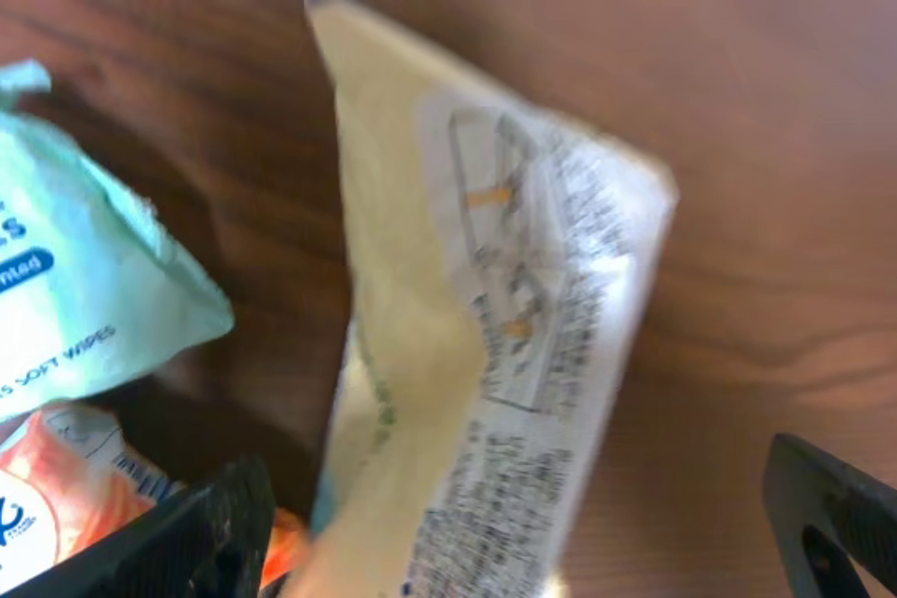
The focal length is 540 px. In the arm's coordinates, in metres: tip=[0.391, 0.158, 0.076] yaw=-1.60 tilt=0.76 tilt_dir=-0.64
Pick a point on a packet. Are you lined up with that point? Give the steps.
Packet: at (98, 296)
Where the gripper would land if it went straight down: (503, 494)
Gap right in the picture ≈ -0.069 m
Gap up in the picture ≈ 0.036 m
Picture right, in the arm's axes = (cos(yaw), sin(yaw)) = (cos(-1.60), sin(-1.60)) = (-0.029, -1.000)
Picture up, in the arm's axes = (-sin(yaw), cos(yaw)) = (1.000, -0.029)
Move = gap right × picture right + gap up × picture up = -0.069 × (-0.029, -1.000) + 0.036 × (1.000, -0.029) = (0.038, 0.068) m
Target = tip + move = (0.391, 0.158) + (0.038, 0.068) = (0.429, 0.226) m
Length of the move = √(0.038² + 0.068²) = 0.078 m
Lined up (within 0.02 m)? 0.078 ≥ 0.02, so no
